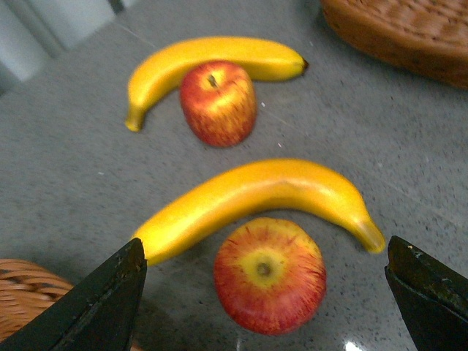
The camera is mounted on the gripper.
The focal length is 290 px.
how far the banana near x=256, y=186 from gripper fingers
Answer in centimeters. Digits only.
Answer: 11.9
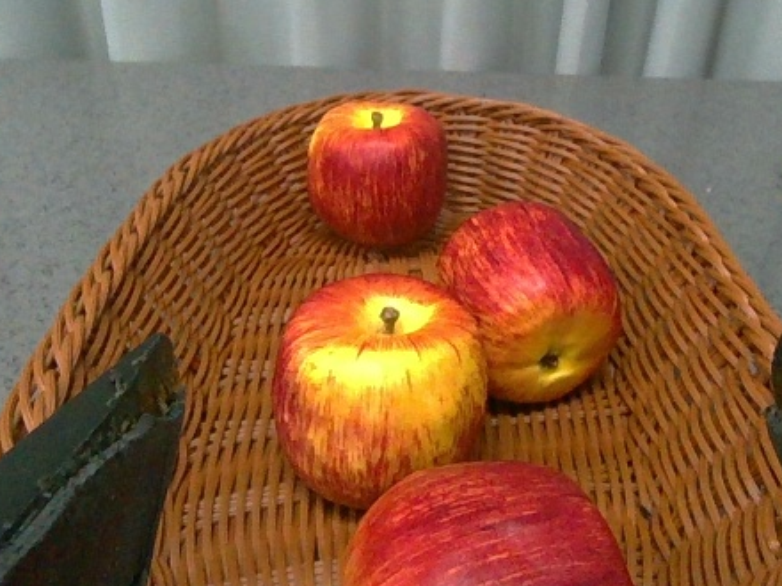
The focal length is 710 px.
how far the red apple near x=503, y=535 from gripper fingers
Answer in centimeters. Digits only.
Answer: 7.7
